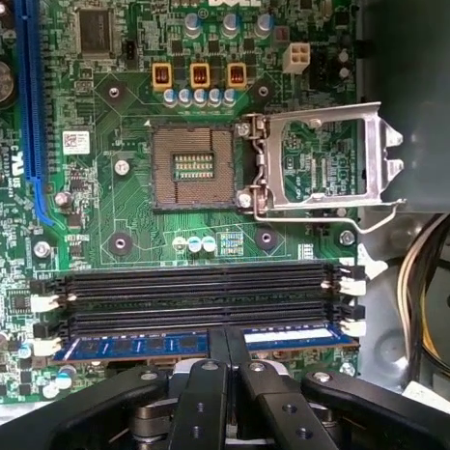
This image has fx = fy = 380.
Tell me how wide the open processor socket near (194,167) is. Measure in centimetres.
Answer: 4.0
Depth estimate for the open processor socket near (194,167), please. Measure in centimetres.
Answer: 19.4
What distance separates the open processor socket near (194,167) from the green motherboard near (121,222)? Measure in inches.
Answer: 1.8
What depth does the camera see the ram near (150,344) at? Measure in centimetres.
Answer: 18.0
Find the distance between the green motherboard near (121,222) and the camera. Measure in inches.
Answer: 7.6
